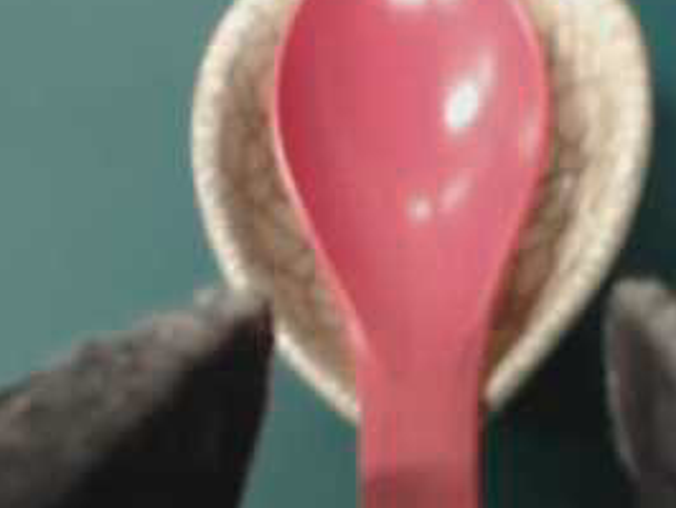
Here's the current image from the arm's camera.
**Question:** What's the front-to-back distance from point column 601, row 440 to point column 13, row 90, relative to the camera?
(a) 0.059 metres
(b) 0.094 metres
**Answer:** a

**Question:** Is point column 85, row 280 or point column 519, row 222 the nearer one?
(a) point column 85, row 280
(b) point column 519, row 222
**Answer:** b

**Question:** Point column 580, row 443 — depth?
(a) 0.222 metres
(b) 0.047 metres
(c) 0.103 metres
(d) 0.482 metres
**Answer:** a

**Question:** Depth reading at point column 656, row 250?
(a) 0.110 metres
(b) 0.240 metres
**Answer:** b

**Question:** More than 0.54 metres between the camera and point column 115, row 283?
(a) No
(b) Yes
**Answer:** a

